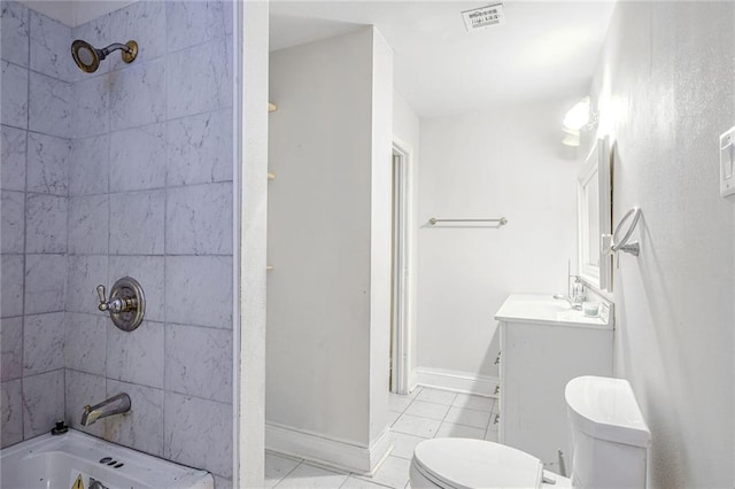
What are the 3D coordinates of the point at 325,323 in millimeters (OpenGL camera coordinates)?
(-237, -445, -2199)

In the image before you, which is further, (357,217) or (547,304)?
(547,304)

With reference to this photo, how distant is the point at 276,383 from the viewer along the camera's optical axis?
7.66 ft

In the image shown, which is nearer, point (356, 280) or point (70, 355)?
point (70, 355)

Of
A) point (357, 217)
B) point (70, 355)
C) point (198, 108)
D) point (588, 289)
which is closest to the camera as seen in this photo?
point (198, 108)

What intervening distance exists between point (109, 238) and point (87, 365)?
1.54 feet

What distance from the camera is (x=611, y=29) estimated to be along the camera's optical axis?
194 cm

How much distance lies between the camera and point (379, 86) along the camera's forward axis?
2176mm

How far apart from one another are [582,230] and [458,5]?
1.78 metres

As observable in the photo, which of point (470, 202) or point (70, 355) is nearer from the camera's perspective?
point (70, 355)

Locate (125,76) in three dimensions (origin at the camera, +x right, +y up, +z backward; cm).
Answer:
(-83, 58, -134)

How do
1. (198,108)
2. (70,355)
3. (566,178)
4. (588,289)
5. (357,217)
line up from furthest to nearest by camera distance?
(566,178) > (588,289) > (357,217) > (70,355) > (198,108)

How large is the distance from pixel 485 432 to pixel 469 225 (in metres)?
1.59

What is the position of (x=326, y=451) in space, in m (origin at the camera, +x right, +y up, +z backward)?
(-0.23, -1.15, -2.16)

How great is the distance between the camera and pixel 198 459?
3.83ft

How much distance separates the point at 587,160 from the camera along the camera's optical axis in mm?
2447

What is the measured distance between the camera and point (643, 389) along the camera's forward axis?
49.6 inches

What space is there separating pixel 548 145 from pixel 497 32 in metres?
1.24

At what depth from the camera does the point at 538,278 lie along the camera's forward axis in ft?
10.1

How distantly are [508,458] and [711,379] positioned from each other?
0.67 meters

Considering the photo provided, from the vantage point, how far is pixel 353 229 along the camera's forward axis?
212 centimetres

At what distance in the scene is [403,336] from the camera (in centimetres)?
316

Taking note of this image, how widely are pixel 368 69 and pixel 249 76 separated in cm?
110
